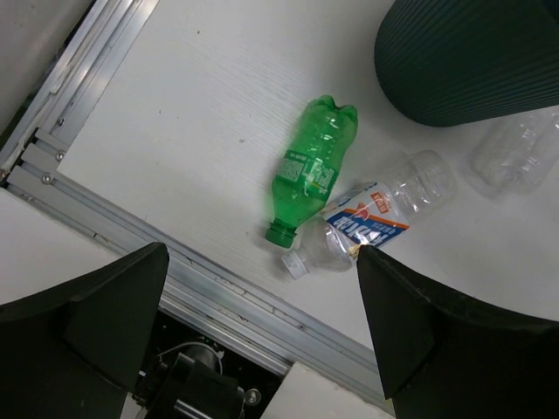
Prompt: What distance is the green bottle at x=310, y=167 from the camera at in meters? Leave out the unit.
Response: 0.34

Prompt: Estimate how far from the lens the point at x=239, y=229 is. Use meters. Leave out the unit.
Response: 0.39

Prompt: Work out how far the aluminium rail at x=132, y=219 is from the camera's viewpoint. Use meters. Leave out the unit.
Response: 0.38

